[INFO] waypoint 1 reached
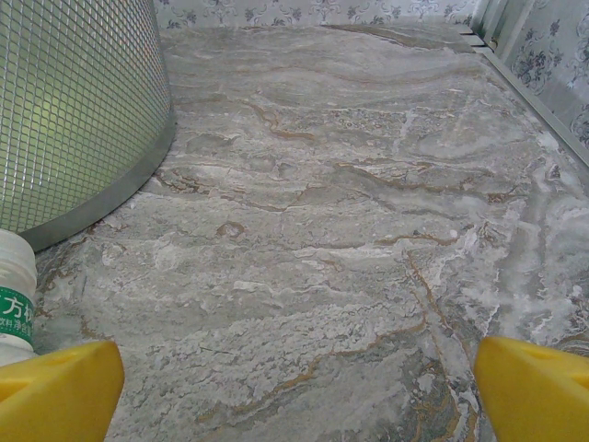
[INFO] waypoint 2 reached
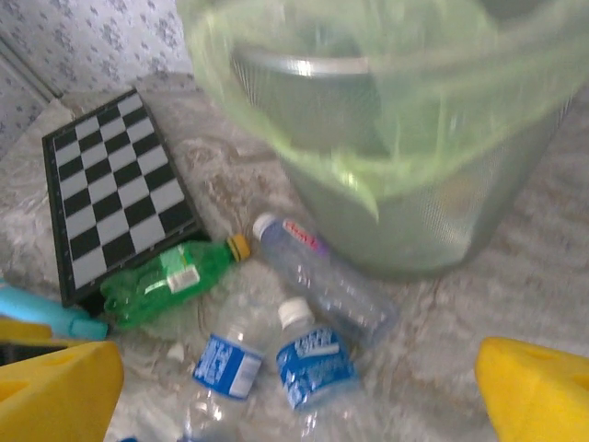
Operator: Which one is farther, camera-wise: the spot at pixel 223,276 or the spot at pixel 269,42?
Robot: The spot at pixel 223,276
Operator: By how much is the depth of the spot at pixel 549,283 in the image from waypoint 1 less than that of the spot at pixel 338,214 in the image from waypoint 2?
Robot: 10.3 cm
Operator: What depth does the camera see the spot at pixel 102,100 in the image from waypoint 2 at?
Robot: Around 71.0 cm
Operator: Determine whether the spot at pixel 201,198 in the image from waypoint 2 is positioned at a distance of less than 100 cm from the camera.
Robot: Yes
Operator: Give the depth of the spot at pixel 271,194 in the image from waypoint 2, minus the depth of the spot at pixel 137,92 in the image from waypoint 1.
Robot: 29.7 cm
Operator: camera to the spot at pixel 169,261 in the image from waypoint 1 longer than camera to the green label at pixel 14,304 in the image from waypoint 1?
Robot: Yes
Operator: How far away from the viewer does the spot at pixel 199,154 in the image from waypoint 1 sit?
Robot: Around 23.7 cm
